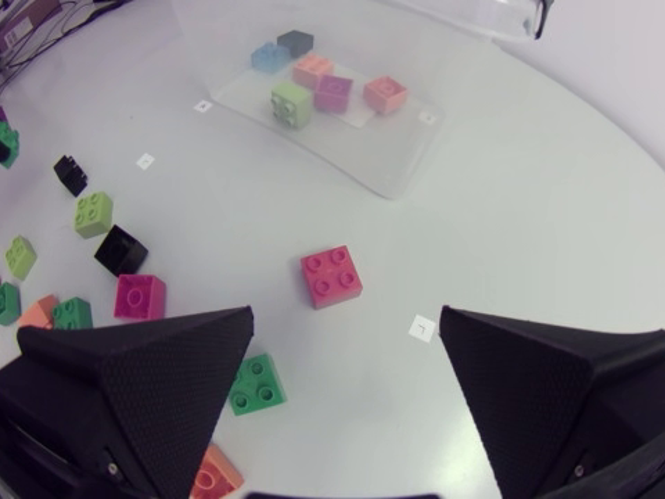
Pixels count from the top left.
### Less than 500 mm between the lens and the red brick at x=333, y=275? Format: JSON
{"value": true}

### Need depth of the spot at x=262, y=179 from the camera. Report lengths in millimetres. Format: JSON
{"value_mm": 249}

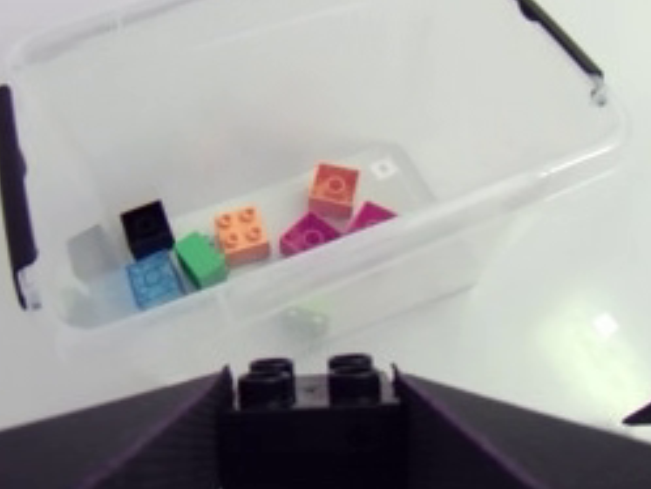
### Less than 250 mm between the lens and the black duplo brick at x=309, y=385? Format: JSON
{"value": true}

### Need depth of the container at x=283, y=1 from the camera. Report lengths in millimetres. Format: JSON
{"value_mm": 325}

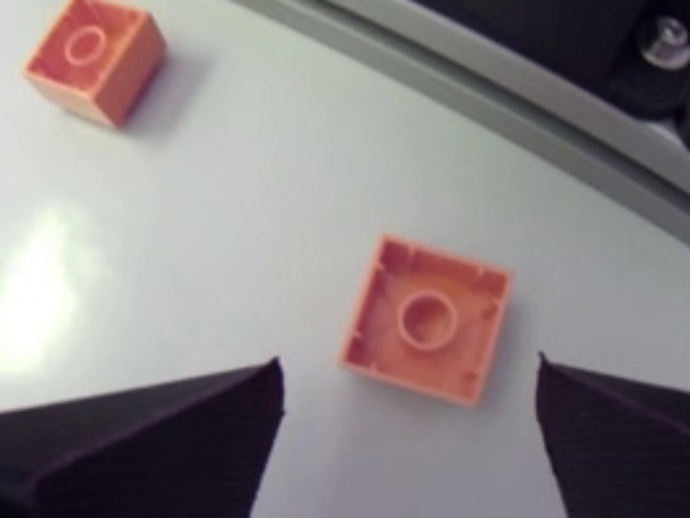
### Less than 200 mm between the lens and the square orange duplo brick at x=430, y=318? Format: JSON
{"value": true}

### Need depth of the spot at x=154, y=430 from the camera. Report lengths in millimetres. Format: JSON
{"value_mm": 66}

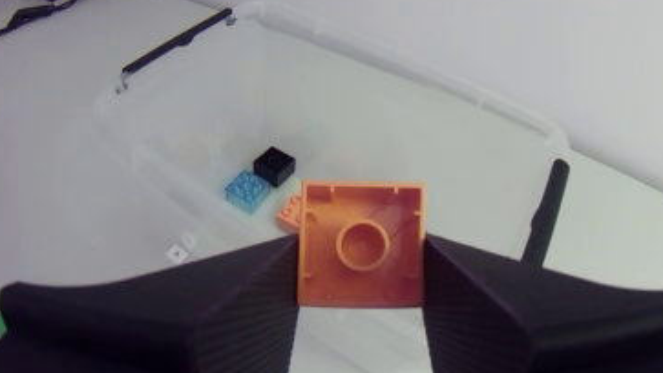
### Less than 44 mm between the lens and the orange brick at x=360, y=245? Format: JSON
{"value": false}

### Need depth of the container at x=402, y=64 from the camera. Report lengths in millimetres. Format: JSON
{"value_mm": 296}

